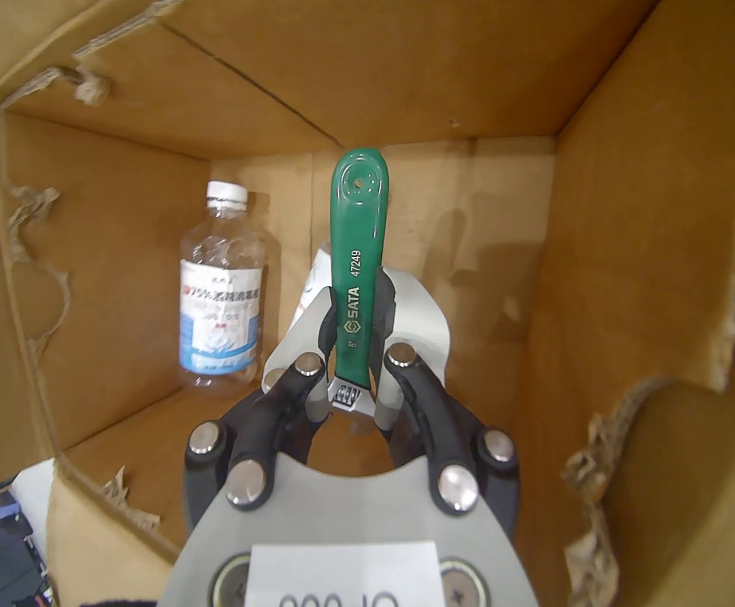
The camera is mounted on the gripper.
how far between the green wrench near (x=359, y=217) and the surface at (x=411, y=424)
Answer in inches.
2.9 inches.
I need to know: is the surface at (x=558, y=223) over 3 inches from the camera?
Yes.
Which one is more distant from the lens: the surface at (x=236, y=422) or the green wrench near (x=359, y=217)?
The green wrench near (x=359, y=217).
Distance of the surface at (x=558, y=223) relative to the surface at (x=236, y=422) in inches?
6.8 inches.
